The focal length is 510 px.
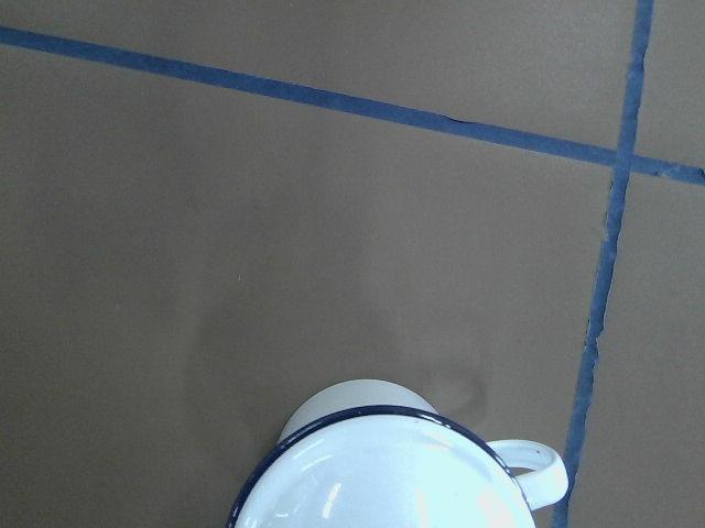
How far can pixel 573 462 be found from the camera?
0.921ft

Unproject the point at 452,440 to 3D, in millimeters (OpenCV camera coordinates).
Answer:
(34, 60, 176)

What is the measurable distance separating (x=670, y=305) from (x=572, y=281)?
2.26 inches

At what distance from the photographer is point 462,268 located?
282mm

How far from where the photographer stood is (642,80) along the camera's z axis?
291mm

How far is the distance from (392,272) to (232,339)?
0.309 ft

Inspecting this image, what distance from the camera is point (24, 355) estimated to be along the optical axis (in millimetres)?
272

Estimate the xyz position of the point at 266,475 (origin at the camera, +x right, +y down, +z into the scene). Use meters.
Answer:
(-0.029, 0.071, 0.173)

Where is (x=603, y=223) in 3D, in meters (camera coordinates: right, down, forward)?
(0.140, -0.024, 0.286)

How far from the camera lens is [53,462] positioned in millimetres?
270

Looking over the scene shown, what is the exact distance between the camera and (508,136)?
0.940 feet

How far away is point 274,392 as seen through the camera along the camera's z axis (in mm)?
276

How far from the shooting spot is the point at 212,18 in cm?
28.4

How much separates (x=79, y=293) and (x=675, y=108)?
0.347 meters

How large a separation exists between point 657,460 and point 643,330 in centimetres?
7.2

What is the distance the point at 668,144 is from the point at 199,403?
11.73 inches

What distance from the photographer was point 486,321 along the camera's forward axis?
28.2cm

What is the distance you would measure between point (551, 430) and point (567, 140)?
0.162m
